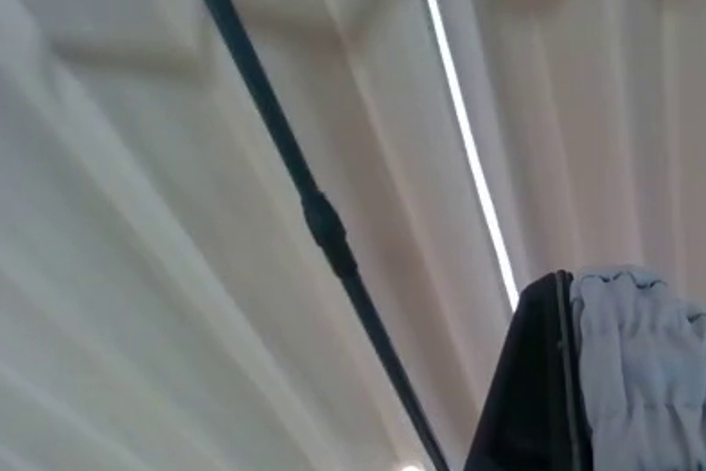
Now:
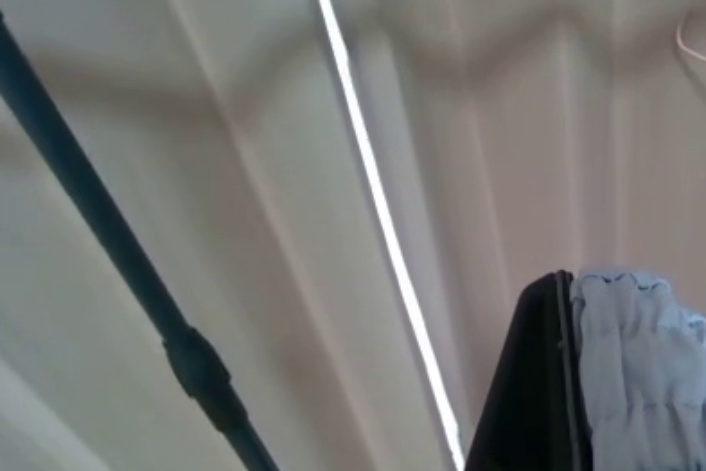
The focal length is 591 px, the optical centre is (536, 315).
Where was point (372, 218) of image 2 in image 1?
[455, 126]
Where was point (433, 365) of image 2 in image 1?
[505, 261]
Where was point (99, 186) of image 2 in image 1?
[266, 79]
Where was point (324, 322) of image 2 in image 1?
[417, 222]
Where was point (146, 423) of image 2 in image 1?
[283, 299]
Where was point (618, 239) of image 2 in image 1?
[668, 152]
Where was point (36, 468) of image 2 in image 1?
[206, 335]
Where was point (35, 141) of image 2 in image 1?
[230, 45]
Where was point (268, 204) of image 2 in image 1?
[375, 117]
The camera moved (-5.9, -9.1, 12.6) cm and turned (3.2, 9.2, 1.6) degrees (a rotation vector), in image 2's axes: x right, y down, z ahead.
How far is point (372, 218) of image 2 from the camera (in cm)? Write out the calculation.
Same point in image 1: (455, 126)
Lens distortion: small
Corrected for the turn = (455, 126) rotated by (-3.2, -9.2, -1.6) degrees = (352, 159)
Shift in y = 159 - 218 = -59 px
Pixels from centre = 159 - 315 = -156 px
Depth = (focal length * move down - pixels from centre * move ahead) / shift = (591 * (-9.1) - (-156) * 12.6) / (-59) = (-5378.1 - (-1965.6)) / (-59) = -3412.5 / (-59) = 57.8 cm
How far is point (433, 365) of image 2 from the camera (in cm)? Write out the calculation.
Same point in image 1: (505, 261)
Lens distortion: small
Corrected for the turn = (505, 261) rotated by (-3.2, -9.2, -1.6) degrees = (407, 296)
Shift in y = 296 - 365 = -69 px
Pixels from centre = 296 - 315 = -19 px
Depth = (focal length * move down - pixels from centre * move ahead) / shift = (591 * (-9.1) - (-19) * 12.6) / (-69) = (-5378.1 - (-239.4)) / (-69) = -5138.7 / (-69) = 74.5 cm
